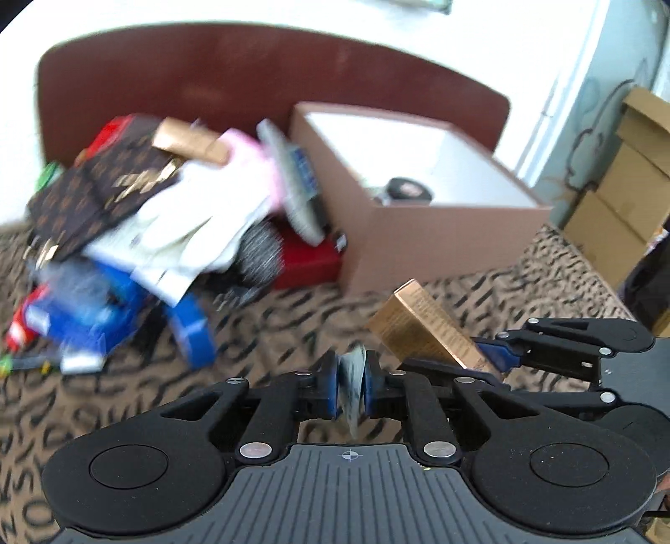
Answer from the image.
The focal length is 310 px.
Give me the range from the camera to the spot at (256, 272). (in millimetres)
255
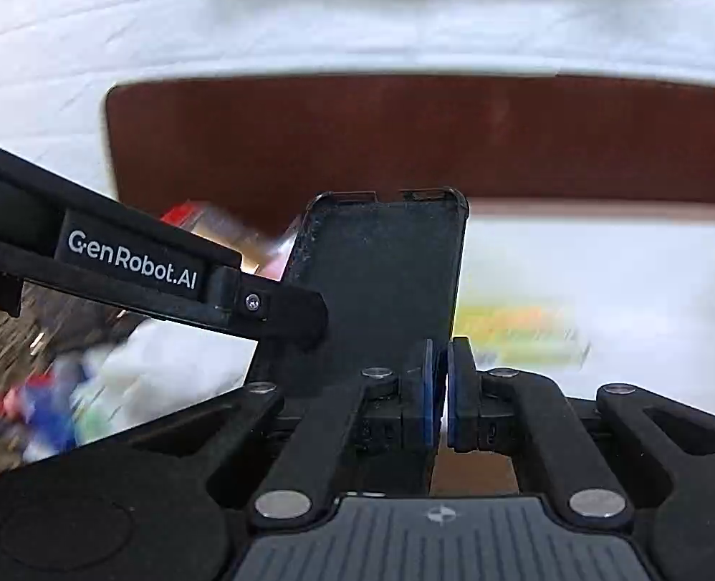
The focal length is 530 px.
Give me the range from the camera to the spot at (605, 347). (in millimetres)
437
